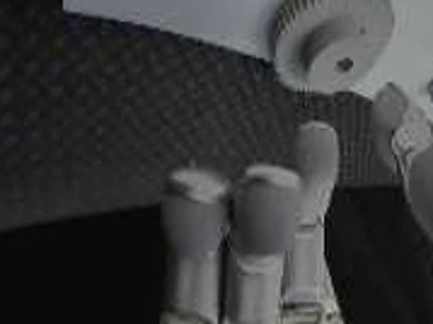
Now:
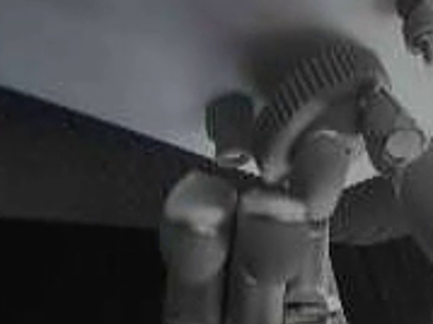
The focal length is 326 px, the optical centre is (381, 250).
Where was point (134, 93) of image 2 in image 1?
[397, 77]
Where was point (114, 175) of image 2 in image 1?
[349, 138]
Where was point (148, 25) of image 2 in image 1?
[422, 40]
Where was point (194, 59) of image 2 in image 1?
out of view
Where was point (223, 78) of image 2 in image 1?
out of view
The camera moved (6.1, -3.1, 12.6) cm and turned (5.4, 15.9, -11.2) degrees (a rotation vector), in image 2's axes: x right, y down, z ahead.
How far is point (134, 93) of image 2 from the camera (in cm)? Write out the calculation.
Match in image 1: (397, 77)
Lens distortion: too large to triangulate
Depth ≈ 9.8 cm
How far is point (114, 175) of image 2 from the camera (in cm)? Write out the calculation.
Match in image 1: (349, 138)
Lens distortion: too large to triangulate
Depth ≈ 14.8 cm
